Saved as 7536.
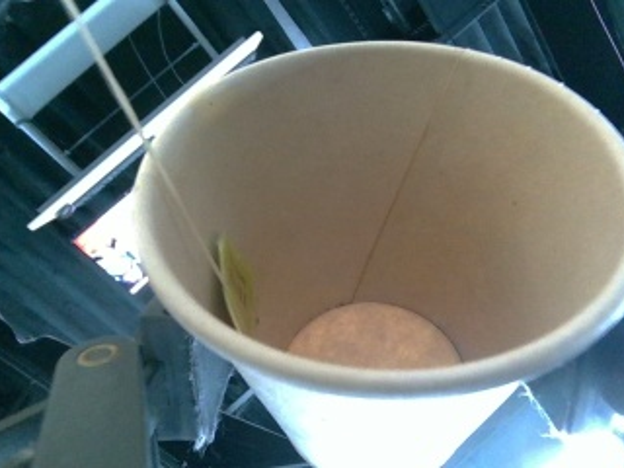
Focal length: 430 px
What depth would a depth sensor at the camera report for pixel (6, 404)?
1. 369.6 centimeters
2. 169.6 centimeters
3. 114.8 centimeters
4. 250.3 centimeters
3.
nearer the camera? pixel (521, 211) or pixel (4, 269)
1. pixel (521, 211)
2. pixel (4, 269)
1.
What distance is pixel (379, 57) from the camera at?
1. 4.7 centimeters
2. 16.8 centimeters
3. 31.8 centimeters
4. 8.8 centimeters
4.
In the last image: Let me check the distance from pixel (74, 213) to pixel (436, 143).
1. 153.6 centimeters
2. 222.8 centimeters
2.
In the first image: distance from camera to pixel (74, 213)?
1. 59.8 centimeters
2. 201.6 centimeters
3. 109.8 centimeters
2.
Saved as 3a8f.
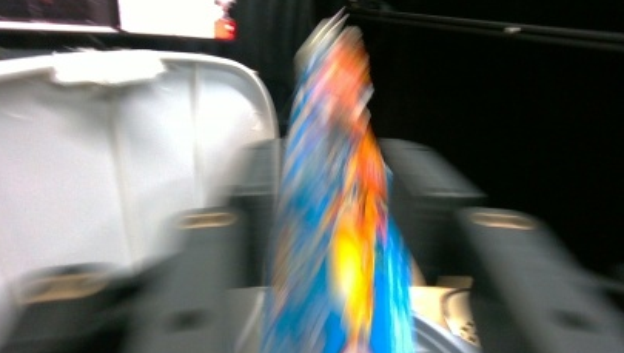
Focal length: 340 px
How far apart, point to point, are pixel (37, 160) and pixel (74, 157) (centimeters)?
0.8 centimeters
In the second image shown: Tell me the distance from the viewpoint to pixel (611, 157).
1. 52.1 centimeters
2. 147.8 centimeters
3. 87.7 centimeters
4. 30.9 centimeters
3.
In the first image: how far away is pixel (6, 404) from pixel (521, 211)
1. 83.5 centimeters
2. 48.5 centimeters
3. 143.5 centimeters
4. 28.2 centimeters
3.
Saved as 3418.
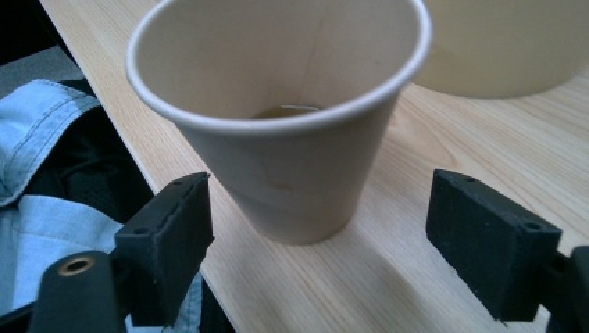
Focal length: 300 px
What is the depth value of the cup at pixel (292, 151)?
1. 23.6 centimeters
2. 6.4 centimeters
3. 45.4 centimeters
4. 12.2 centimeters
2.
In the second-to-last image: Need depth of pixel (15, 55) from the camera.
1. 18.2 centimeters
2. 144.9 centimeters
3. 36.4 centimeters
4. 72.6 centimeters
2.
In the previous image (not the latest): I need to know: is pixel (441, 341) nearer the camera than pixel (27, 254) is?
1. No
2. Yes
1.
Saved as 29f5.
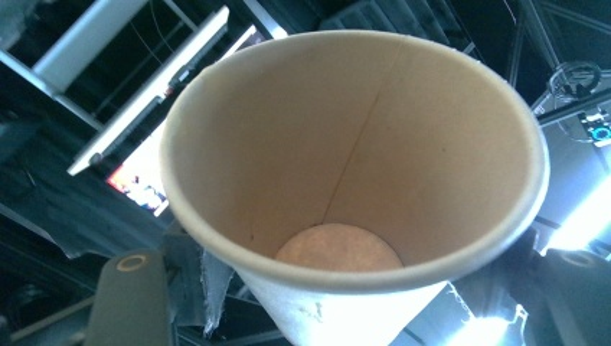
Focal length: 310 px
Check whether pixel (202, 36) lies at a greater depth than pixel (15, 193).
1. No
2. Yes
1.
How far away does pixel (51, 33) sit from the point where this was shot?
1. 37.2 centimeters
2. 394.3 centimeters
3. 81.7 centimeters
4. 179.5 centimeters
4.
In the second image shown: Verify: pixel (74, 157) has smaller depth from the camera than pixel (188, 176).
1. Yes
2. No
1.
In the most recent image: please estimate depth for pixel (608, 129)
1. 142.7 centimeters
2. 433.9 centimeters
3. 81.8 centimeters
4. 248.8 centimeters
1.
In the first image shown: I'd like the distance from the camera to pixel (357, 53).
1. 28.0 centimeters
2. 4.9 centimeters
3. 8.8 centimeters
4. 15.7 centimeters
3.
